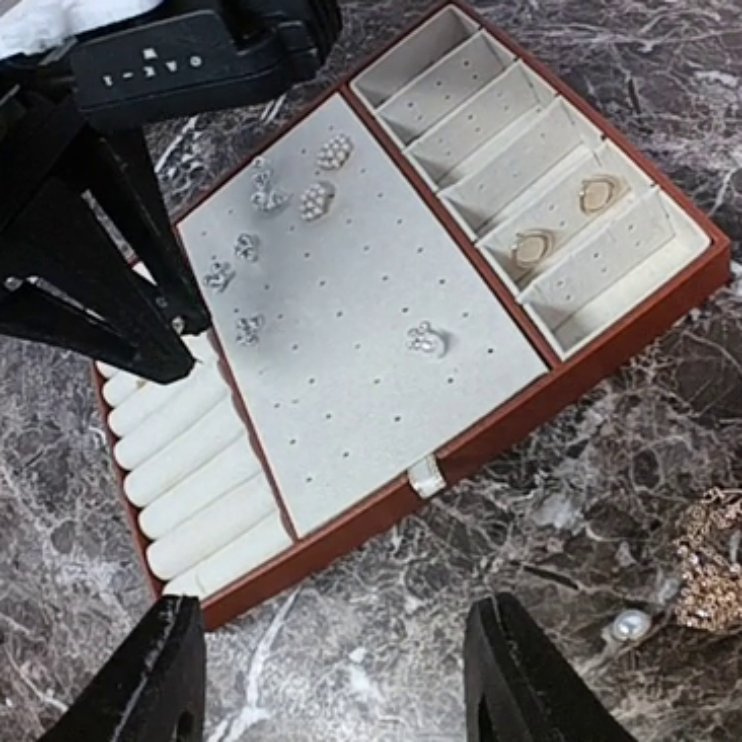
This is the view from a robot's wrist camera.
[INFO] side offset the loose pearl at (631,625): right by 8 cm
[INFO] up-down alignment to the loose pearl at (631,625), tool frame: down by 6 cm
